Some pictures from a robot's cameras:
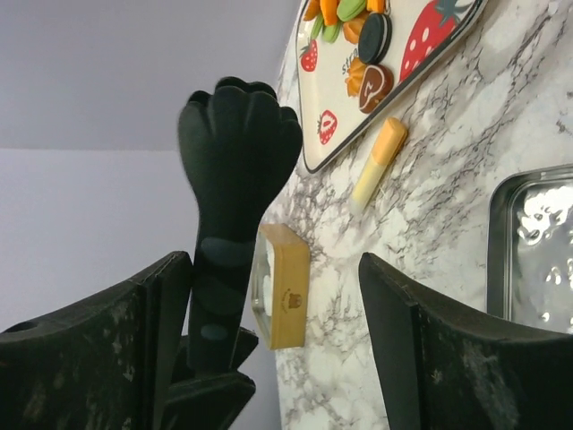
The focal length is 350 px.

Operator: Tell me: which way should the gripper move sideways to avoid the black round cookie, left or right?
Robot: left
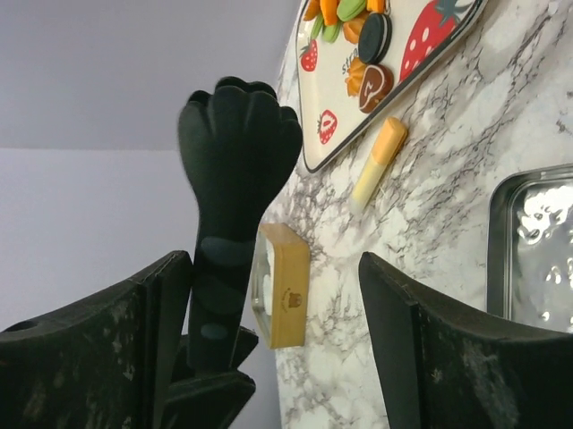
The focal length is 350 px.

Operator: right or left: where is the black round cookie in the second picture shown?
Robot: right
